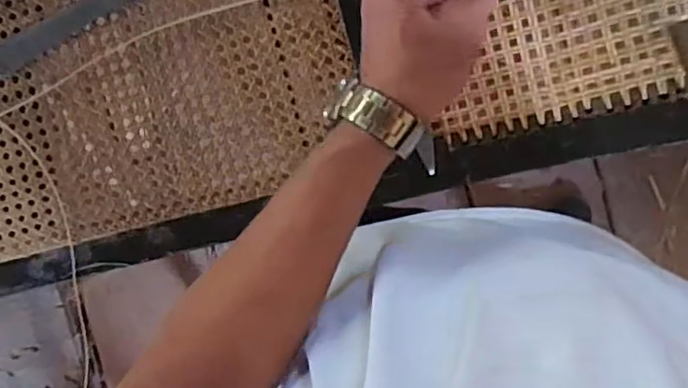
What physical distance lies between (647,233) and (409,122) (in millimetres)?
1074

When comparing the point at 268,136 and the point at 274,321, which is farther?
the point at 268,136

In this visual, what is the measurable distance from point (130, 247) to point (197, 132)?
12.0 cm

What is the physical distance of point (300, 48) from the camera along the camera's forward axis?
20.83 inches

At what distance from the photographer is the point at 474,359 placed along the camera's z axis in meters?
0.30

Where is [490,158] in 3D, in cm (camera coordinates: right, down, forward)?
(12.2, -3.2, 54.1)

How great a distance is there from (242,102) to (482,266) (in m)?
0.26

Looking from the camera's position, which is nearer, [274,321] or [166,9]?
[274,321]

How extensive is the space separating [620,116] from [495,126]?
92mm

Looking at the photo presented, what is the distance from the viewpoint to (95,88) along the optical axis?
0.52 metres

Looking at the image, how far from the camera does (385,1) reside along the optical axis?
0.36 metres

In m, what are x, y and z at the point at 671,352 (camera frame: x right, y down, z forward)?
(0.146, 0.071, 0.302)

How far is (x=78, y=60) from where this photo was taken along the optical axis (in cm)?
52.0

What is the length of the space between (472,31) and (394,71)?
53 millimetres

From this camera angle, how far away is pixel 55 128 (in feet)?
1.72

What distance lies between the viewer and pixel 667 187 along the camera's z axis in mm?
1270

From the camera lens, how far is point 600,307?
322 mm

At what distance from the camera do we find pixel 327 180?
0.36 meters

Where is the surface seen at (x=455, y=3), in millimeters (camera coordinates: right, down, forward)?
(64, -113, 366)

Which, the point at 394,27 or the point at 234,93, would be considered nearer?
the point at 394,27

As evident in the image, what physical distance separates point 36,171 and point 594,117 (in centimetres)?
47.3
